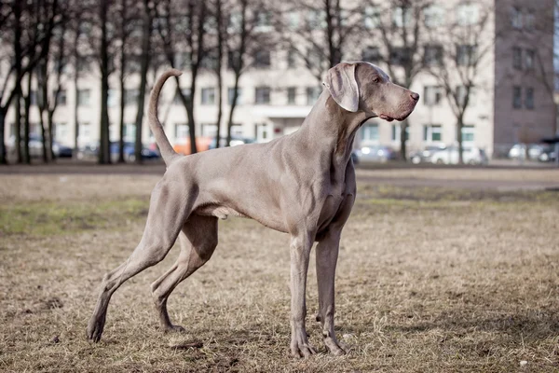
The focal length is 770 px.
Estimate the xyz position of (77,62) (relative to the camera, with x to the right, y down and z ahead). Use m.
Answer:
(-11.13, -6.81, 42.44)

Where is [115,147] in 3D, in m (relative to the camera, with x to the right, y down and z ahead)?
(-13.76, -3.25, 64.69)

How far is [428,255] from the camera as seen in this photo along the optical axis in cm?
933

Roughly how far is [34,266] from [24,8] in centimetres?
2230

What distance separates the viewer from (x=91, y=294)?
7027mm

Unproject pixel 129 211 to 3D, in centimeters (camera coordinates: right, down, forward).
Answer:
(-281, 46, 1438)

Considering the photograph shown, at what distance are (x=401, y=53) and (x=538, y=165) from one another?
11528 millimetres

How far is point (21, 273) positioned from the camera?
7949 millimetres

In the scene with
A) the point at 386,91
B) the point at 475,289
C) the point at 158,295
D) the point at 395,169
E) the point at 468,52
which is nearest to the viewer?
the point at 386,91

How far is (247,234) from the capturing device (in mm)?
11508

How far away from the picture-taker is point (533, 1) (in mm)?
63531

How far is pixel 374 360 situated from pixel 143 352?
4.92 feet

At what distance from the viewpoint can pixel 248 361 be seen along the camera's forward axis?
189 inches

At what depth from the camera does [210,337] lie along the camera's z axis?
5.48 m

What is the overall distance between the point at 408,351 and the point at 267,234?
6.64 meters

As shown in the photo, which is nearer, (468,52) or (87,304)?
(87,304)

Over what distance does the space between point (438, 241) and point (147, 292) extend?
4.89 metres

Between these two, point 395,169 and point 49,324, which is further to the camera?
point 395,169

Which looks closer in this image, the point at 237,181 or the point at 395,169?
the point at 237,181

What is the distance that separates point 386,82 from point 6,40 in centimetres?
3360

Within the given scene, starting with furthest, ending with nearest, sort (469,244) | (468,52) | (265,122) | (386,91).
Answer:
(265,122) → (468,52) → (469,244) → (386,91)

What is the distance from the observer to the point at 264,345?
5.22 metres

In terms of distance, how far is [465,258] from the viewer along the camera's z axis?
9.07 meters
